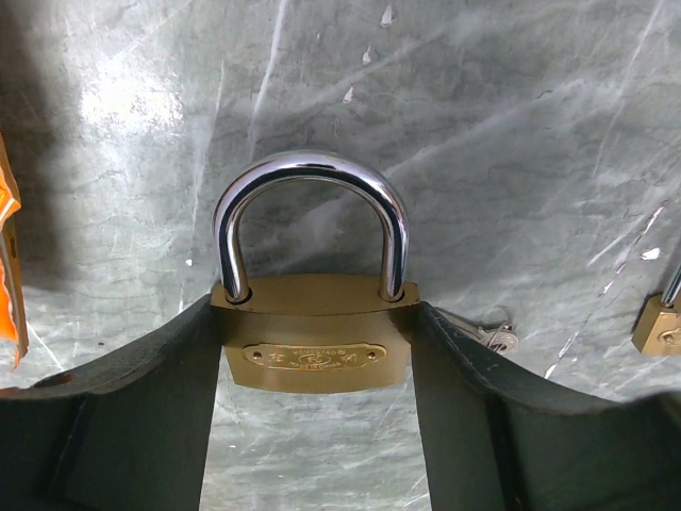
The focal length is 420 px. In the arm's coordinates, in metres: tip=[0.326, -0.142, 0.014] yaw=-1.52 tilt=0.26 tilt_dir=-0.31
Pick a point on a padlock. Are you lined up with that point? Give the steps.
Padlock: pixel (309, 332)
Going straight down, the gripper lands at: (322, 307)
Error right in the picture ~ -0.005 m
Error up in the picture ~ 0.006 m (measured in the arm's xy plane; from this camera angle, the point appears below the landing spot)
Picture right, in the arm's axes = (cos(yaw), sin(yaw)) = (cos(-1.52), sin(-1.52)) = (0.051, -0.999)
Picture up, in the arm's axes = (-sin(yaw), cos(yaw)) = (0.999, 0.051)
Move = error right * picture right + error up * picture up = -0.005 * (0.051, -0.999) + 0.006 * (0.999, 0.051) = (0.006, 0.005) m
Goal = tip + move = (0.326, -0.142) + (0.006, 0.005) = (0.332, -0.137) m
Distance to move = sqrt(0.006**2 + 0.005**2) = 0.008 m
Lined up (within 0.02 m)? 0.008 < 0.02, so yes
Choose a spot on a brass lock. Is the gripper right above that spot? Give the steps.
Brass lock: pixel (658, 329)
Going straight down, the gripper lands at: (322, 307)
Error right in the picture ~ 0.132 m
Error up in the picture ~ -0.017 m
Picture right, in the arm's axes = (cos(yaw), sin(yaw)) = (cos(-1.52), sin(-1.52)) = (0.051, -0.999)
Picture up, in the arm's axes = (-sin(yaw), cos(yaw)) = (0.999, 0.051)
Move = error right * picture right + error up * picture up = 0.132 * (0.051, -0.999) + (-0.017) * (0.999, 0.051) = (-0.010, -0.133) m
Goal = tip + move = (0.326, -0.142) + (-0.010, -0.133) = (0.316, -0.275) m
Distance to move = sqrt((-0.010)**2 + (-0.133)**2) = 0.133 m
Lined up (within 0.02 m)? 0.133 >= 0.02, so no
